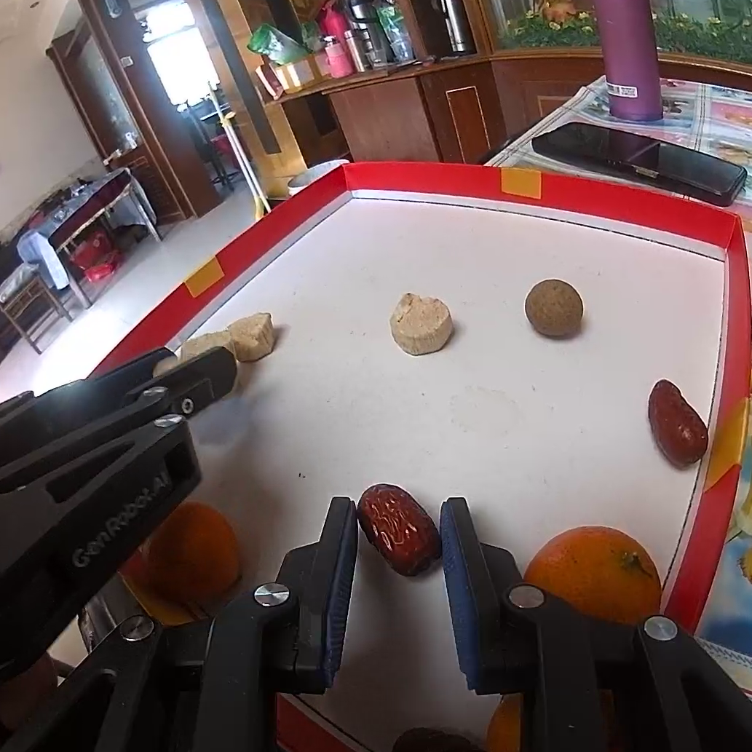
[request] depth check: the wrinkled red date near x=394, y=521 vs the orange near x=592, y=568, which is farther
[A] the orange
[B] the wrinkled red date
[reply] [B]
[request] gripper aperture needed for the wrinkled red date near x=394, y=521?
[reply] 0.7 in
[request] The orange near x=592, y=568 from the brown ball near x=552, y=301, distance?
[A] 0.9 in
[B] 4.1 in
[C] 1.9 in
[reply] [B]
